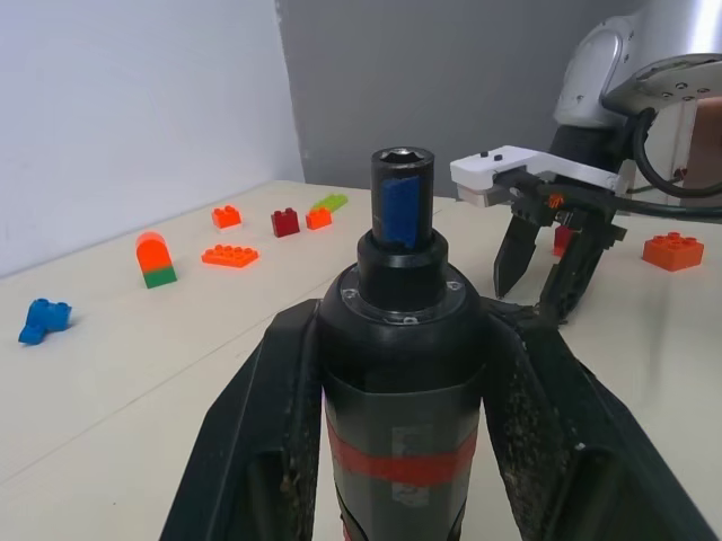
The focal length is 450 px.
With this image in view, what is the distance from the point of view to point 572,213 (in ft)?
0.91

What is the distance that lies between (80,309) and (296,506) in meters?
0.47

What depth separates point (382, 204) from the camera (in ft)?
0.25

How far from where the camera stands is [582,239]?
0.29 meters

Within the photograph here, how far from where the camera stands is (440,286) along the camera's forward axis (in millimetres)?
81

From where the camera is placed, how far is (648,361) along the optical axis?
28.1 centimetres

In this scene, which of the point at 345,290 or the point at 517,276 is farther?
the point at 517,276

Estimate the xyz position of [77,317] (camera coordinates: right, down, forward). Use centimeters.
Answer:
(-27.3, 4.3, 43.2)

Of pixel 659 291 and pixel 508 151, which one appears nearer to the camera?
pixel 508 151

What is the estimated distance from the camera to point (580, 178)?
26.9 cm

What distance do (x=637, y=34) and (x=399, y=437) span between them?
0.913 feet

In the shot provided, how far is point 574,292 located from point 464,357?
10.38 inches

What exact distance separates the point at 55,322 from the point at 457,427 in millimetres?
431

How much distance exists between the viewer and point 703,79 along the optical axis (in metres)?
0.24

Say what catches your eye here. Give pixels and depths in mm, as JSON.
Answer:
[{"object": "electric screwdriver", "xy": [403, 373], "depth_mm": 75}]

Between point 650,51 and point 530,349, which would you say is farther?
point 650,51

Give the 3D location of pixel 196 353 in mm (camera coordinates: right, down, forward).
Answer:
(-128, 63, 352)

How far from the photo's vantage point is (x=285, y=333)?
3.08 inches
